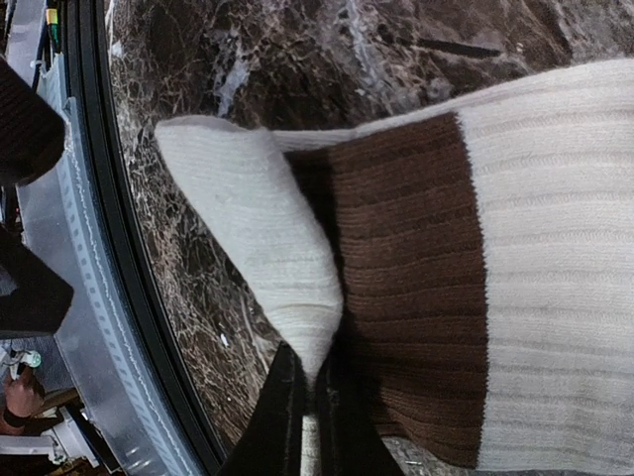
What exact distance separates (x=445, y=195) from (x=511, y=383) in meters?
0.043

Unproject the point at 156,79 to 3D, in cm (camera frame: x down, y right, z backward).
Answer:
(-6.2, -5.9, -11.4)

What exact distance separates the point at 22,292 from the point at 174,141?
5.4cm

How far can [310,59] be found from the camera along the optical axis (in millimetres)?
75

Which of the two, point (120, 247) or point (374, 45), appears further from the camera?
point (120, 247)

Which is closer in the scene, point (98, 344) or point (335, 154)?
point (335, 154)

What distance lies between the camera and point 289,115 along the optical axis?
83mm

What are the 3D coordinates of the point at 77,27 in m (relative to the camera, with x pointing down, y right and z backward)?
(-0.142, -0.154, -0.161)

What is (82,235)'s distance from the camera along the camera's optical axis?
0.201m

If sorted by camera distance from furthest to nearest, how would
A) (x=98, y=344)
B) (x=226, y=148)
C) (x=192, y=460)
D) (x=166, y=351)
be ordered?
(x=98, y=344)
(x=192, y=460)
(x=166, y=351)
(x=226, y=148)

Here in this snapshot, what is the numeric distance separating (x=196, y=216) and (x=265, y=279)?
0.052 m

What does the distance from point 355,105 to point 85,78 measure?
181mm

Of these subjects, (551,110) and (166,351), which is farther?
(166,351)

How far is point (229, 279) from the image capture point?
0.370ft

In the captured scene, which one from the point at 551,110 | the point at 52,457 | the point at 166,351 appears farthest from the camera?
the point at 52,457

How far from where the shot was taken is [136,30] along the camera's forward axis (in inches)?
4.62

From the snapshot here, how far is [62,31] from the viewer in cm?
18.0

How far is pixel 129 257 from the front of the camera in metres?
0.162

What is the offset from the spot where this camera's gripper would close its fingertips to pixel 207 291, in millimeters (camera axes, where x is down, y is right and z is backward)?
(-10, -39, -43)

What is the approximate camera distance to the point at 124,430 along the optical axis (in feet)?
0.995

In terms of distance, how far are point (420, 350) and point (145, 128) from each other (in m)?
0.129

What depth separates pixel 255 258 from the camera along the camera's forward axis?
0.076 metres

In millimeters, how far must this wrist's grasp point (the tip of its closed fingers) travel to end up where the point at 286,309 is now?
15

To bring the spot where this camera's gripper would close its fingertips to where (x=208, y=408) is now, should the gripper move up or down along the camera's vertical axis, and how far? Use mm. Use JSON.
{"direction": "down", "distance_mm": 56}

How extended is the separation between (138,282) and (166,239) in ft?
0.158

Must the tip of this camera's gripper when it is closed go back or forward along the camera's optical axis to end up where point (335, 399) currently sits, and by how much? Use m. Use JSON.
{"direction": "back", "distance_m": 0.025}

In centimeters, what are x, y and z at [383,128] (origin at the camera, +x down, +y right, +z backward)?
(-2.3, 1.6, -6.6)
